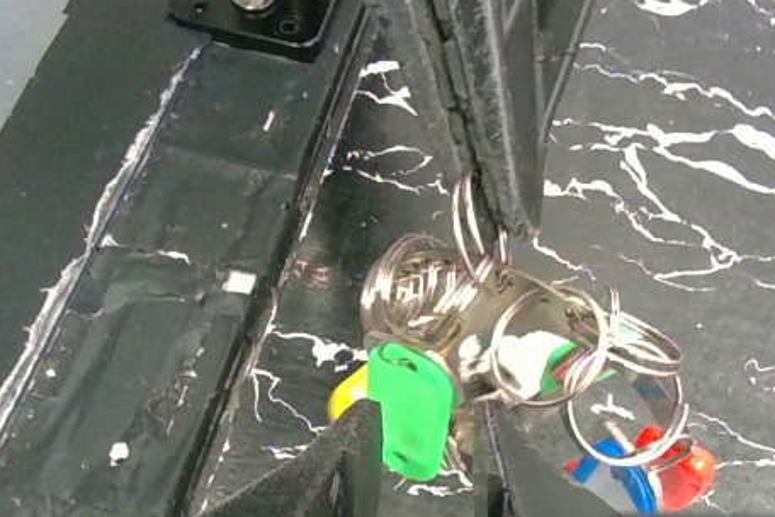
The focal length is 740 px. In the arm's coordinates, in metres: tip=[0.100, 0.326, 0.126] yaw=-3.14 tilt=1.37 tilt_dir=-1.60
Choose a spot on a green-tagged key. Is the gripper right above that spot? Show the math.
Green-tagged key: at (413, 388)
Going straight down, the gripper lands at: (420, 422)
Offset right in the image ≈ -0.002 m
Offset up in the image ≈ 0.007 m
Image right, in the arm's axes = (cos(yaw), sin(yaw)) = (cos(-3.14), sin(-3.14)) = (-1.000, -0.002)
Image up, in the arm's axes = (-sin(yaw), cos(yaw)) = (0.002, -1.000)
Move = offset right · image right + offset up · image up = -0.002 · (-1.000, -0.002) + 0.007 · (0.002, -1.000) = (0.002, -0.007) m
Goal = tip + move = (0.100, 0.326) + (0.002, -0.007) = (0.102, 0.319) m
Distance to move = √(0.002² + (-0.007)²) = 0.007 m
Lined up (within 0.02 m)? 0.007 < 0.02, so yes
